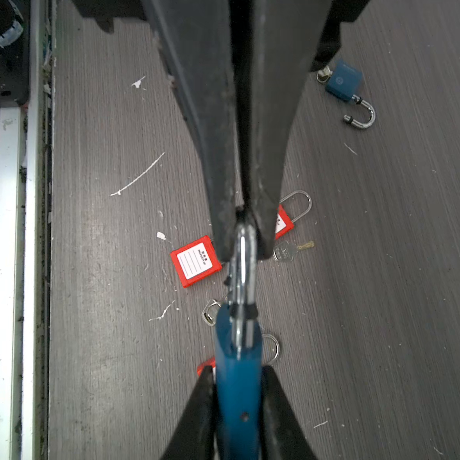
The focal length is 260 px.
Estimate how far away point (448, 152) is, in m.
0.38
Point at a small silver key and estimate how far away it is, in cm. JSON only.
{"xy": [285, 250], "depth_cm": 31.5}
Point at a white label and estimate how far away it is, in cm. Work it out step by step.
Pixel: (194, 258)
Edges: (181, 267), (208, 254)
Apparent span = sqrt((208 - 181)^2 + (267 - 254)^2) = 30 px
Real span: about 3.0 cm
Depth = focal length * real span / apparent span = 260 * 3.0 / 30 = 26.0 cm
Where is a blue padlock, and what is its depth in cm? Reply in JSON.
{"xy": [345, 79], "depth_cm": 36.4}
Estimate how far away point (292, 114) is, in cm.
6.9
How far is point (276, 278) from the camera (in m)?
0.31
